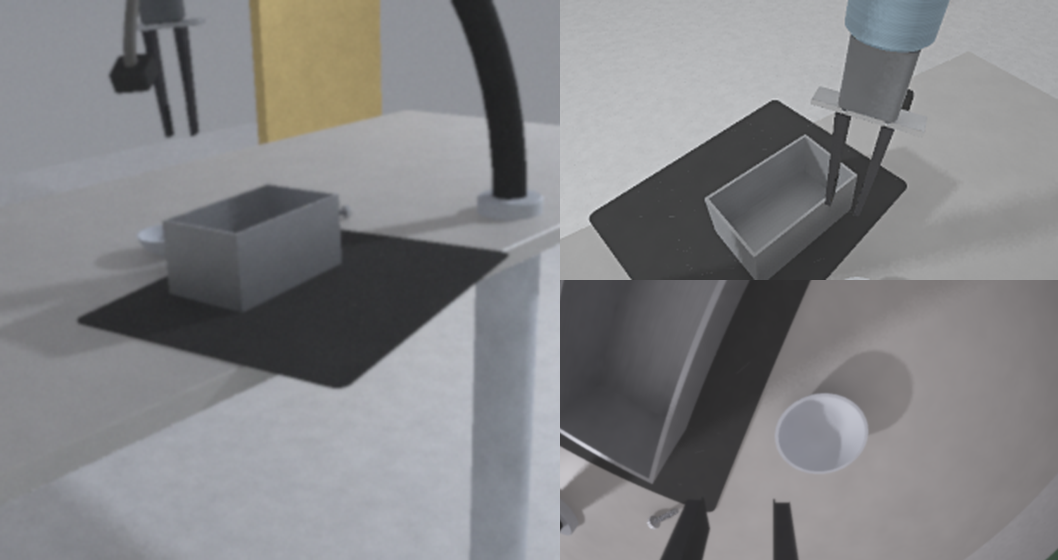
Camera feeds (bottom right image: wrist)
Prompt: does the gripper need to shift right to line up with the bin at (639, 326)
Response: No

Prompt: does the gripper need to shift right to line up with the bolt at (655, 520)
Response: No

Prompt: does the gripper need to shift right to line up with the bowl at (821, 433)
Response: Yes

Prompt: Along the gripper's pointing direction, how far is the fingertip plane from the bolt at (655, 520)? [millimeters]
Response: About 170 mm

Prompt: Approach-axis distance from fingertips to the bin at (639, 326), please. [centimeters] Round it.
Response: About 16 cm

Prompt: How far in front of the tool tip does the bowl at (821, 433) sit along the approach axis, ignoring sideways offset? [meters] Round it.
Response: About 0.16 m

